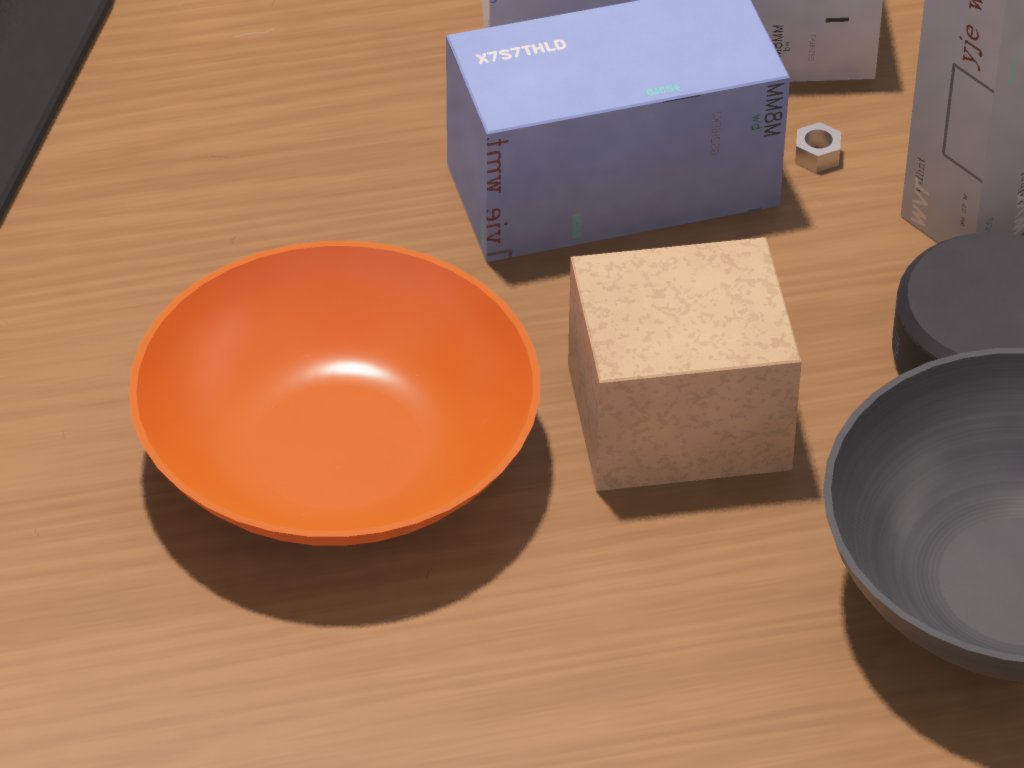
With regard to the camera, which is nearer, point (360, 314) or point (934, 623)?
point (934, 623)

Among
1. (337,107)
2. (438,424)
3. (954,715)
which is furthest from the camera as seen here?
(337,107)

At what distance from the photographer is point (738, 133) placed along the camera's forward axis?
1.599 meters

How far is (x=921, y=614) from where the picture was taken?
1467 millimetres

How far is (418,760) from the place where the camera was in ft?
4.674

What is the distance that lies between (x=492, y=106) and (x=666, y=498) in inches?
7.23

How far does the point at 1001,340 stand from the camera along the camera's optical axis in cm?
153.2

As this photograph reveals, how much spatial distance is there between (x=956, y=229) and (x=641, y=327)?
18.3cm

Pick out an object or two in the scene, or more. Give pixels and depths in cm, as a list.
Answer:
- box [614, 122]: 157.4 cm
- nut [818, 139]: 166.1 cm

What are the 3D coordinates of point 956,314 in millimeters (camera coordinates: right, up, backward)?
(182, 28, -1543)

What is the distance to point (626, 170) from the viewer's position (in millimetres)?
1596

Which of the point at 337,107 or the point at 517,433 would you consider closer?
the point at 517,433

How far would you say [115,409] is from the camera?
155.1 cm

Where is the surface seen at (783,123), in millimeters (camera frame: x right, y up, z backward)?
(115, 111, -1602)

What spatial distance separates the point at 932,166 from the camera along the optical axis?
1.597m

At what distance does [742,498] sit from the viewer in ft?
4.982

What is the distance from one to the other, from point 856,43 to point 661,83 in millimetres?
137

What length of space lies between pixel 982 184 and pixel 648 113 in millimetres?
143
